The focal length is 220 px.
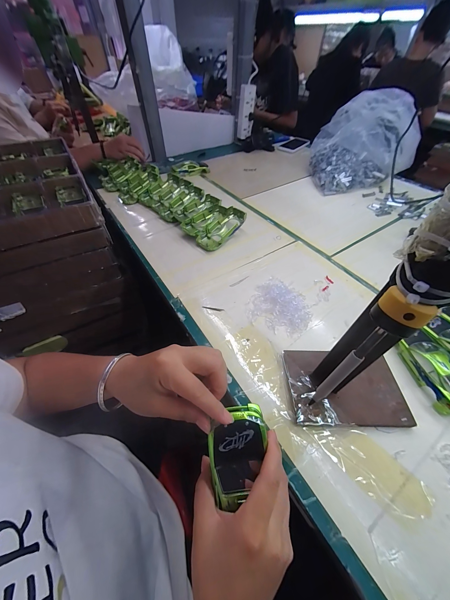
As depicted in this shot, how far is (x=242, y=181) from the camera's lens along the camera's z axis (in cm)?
77.2

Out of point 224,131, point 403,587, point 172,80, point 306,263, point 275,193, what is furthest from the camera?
point 172,80

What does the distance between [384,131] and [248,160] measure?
16.88 inches

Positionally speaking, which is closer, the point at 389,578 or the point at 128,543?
the point at 389,578

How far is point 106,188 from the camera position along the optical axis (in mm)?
672

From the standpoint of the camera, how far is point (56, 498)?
8.87 inches

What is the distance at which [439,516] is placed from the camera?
0.23m

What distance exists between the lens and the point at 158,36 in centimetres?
138.7

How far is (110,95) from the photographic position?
80.3 cm

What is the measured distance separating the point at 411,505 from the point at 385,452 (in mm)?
47

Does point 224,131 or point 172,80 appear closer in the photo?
point 224,131

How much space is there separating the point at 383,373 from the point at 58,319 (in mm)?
697

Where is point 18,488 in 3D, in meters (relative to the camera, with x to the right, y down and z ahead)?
(-0.178, 0.163, 0.192)

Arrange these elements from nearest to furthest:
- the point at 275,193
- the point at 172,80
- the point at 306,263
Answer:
1. the point at 306,263
2. the point at 275,193
3. the point at 172,80

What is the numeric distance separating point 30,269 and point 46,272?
0.082ft

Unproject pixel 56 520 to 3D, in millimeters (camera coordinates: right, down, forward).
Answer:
(-158, 208, 210)

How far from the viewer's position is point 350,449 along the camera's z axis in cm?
26.7

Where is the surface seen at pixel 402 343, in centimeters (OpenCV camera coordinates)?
(27.1, 6.7, 34.1)

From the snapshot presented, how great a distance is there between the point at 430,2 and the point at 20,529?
3.11 metres

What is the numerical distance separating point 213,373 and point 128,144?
0.84 m

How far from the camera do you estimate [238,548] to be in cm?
15.8

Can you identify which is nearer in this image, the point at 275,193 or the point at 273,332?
the point at 273,332

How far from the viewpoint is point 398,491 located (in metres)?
0.24
